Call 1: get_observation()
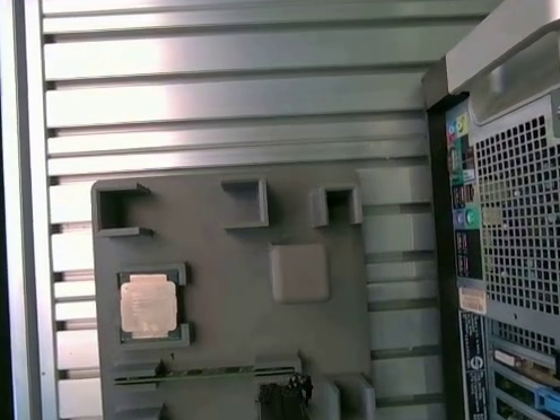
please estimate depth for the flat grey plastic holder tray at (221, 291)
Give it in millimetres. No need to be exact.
357 mm.
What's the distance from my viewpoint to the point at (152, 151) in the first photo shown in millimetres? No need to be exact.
Maybe 367 mm.
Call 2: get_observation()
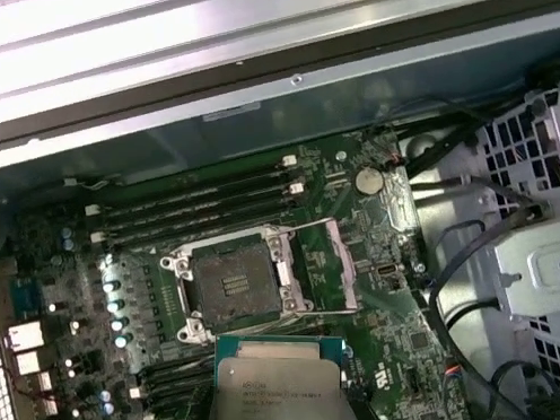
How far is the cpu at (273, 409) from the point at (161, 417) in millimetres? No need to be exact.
Somewhere around 204 mm.
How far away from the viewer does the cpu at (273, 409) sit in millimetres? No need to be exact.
Approximately 152 mm.
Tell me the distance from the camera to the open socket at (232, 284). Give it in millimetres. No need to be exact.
Approximately 329 mm.
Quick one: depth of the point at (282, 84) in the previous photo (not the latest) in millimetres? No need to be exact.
379 mm or so.
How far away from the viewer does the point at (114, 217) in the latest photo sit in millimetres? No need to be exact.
328 mm, roughly.
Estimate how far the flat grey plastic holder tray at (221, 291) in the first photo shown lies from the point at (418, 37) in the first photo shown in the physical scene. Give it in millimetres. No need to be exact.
roughly 269 mm
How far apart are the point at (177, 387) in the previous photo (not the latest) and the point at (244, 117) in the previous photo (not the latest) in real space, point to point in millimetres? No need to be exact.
It comes to 226 mm.
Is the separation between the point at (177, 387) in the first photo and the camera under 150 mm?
No
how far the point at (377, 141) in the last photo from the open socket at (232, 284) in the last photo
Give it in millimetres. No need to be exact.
~153 mm
